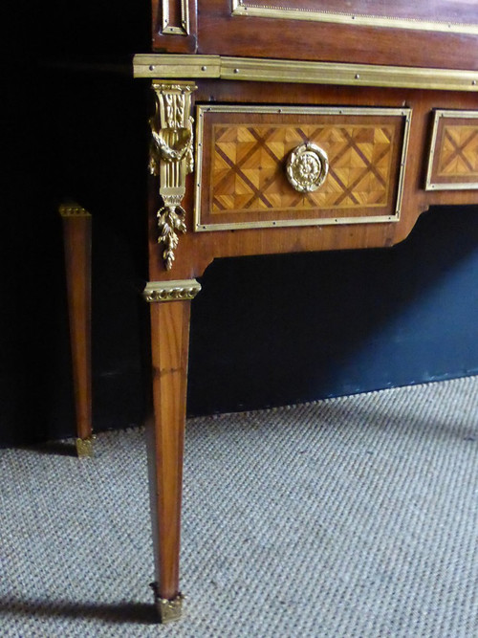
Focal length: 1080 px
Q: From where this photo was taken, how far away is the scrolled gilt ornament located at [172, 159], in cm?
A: The distance from the camera to the scrolled gilt ornament located at [172, 159] comes out to 132 cm.
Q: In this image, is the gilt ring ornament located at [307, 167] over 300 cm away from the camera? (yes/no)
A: No.
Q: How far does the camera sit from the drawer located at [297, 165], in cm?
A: The drawer located at [297, 165] sits 141 cm from the camera.
